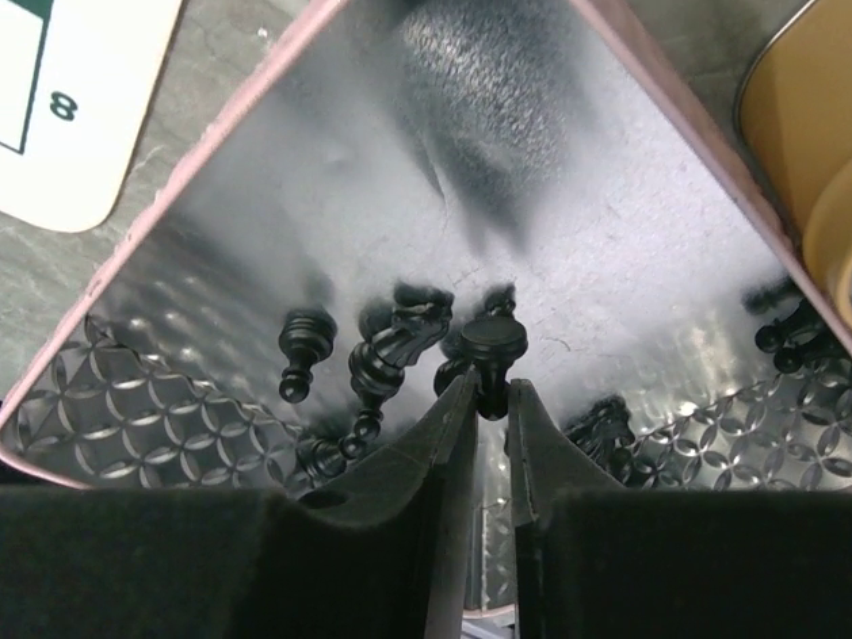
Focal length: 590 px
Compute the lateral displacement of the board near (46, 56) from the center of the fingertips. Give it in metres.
left: 0.092
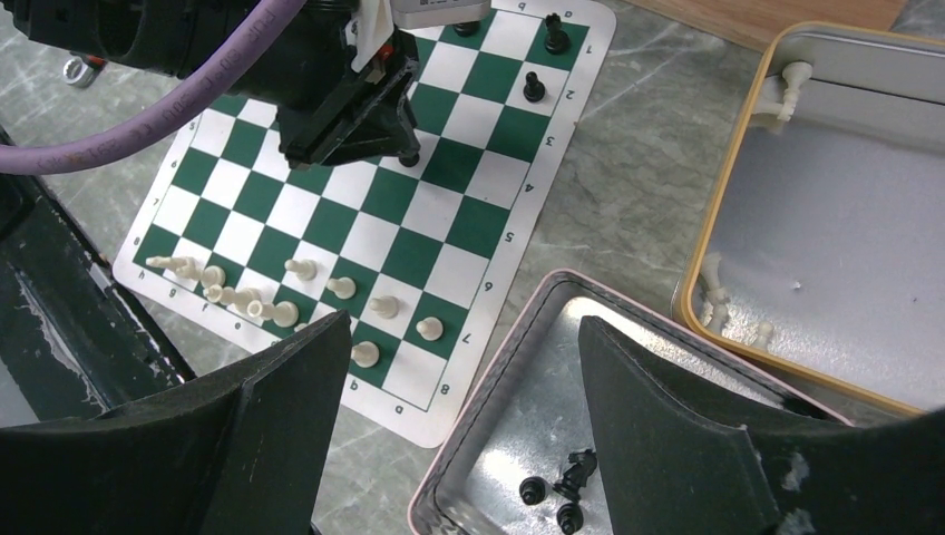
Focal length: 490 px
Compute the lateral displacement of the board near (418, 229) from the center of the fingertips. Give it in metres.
left: 0.040
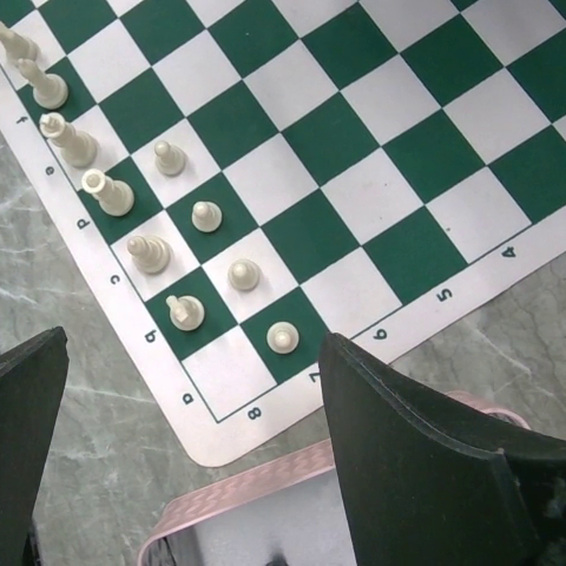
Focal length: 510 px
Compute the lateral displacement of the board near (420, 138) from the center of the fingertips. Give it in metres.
right: 0.113
